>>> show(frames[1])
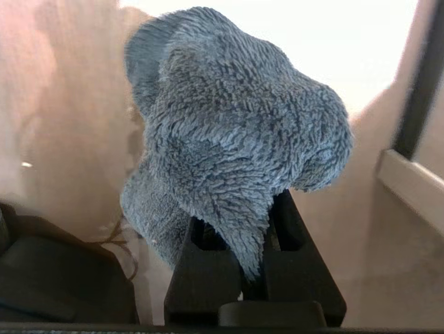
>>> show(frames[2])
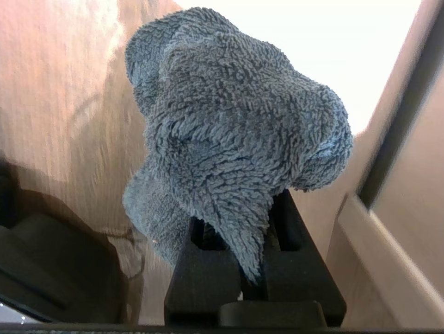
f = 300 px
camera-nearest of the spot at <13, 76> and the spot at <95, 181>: the spot at <13, 76>
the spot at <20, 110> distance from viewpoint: 45 centimeters
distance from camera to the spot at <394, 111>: 45 centimeters
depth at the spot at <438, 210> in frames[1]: 43 centimeters
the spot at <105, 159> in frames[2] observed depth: 49 centimeters
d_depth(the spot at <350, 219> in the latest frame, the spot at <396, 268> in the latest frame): 12 centimeters
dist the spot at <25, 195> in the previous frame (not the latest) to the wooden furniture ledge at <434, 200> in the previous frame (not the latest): 63 centimeters
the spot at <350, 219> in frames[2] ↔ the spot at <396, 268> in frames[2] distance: 13 centimeters
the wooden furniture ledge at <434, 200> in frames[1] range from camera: 43 centimeters
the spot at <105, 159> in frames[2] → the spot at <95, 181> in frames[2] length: 5 centimeters
